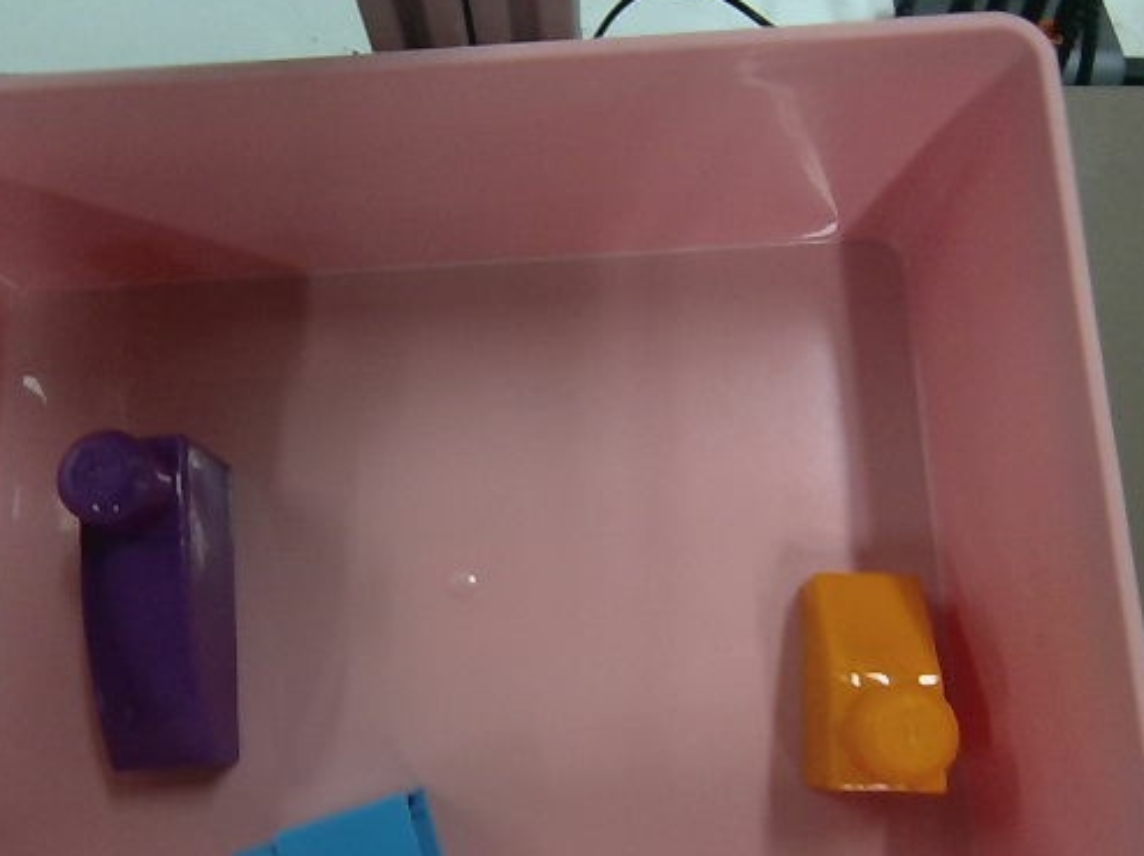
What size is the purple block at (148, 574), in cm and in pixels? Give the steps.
Physical size ≈ 9.5 cm
Endpoints: (141, 439), (160, 768)
Size in pixels = sqrt((160 - 141)^2 + (768 - 439)^2) = 330 px
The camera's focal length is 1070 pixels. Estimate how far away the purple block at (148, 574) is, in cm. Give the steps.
Depth = focal length * physical size / size in pixels = 1070 * 9.5 / 330 = 30.8 cm
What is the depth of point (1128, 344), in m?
0.35
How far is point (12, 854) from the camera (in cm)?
32.4
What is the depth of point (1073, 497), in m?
0.25
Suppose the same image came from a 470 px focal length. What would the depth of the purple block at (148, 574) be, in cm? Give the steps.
Depth = focal length * physical size / size in pixels = 470 * 9.5 / 330 = 13.5 cm
